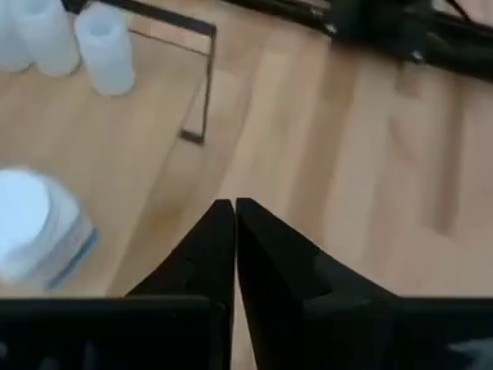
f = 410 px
Query: With the gripper fingers opening to 0.02m, is the small bottle at (103,33) too wide to fit between them?
Result: yes
Query: Left or right: in which direction does the white bottle at (37,9) need to move to be horizontally centred, with the camera kept still?
Result: right
